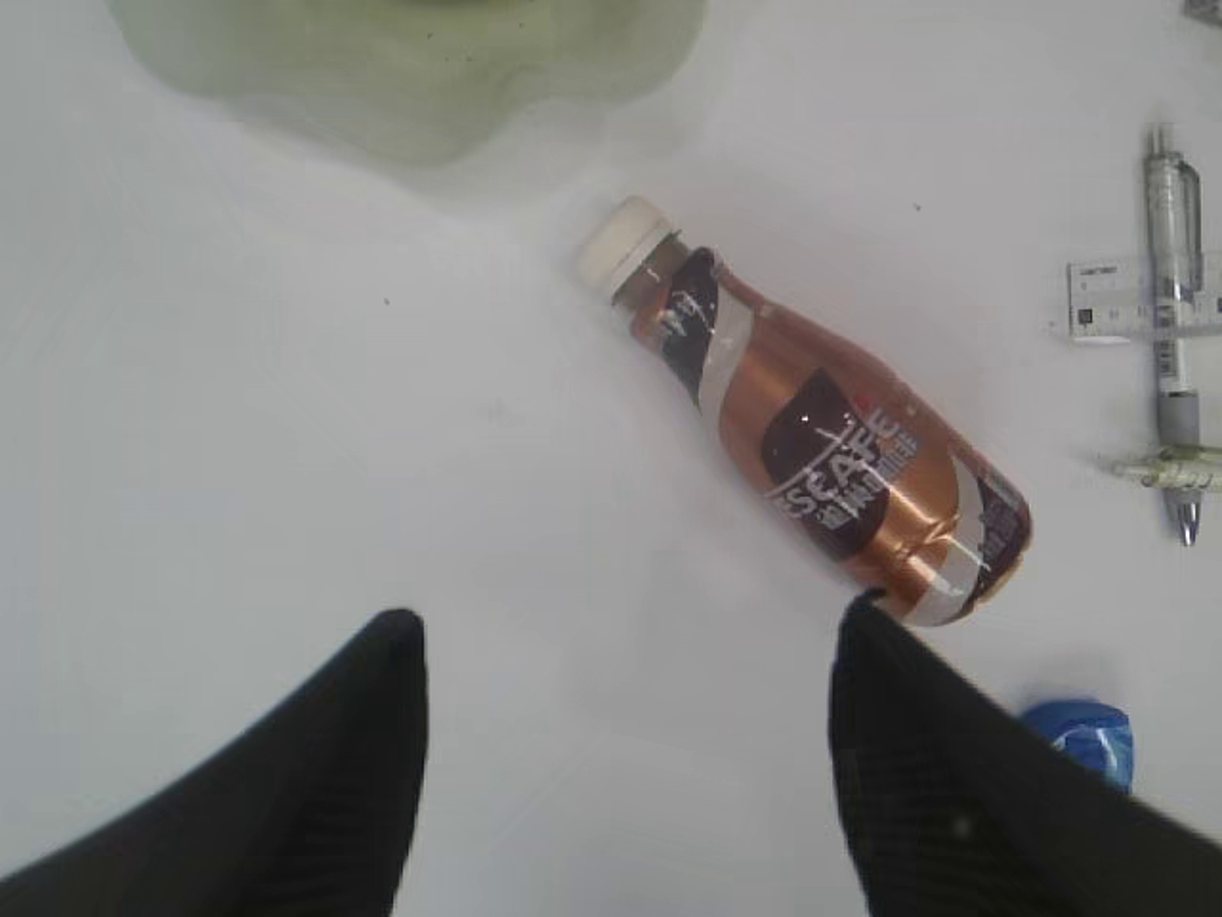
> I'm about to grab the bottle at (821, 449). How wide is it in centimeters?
5.2cm
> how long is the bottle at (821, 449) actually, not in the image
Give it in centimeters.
My estimate is 16.0cm.
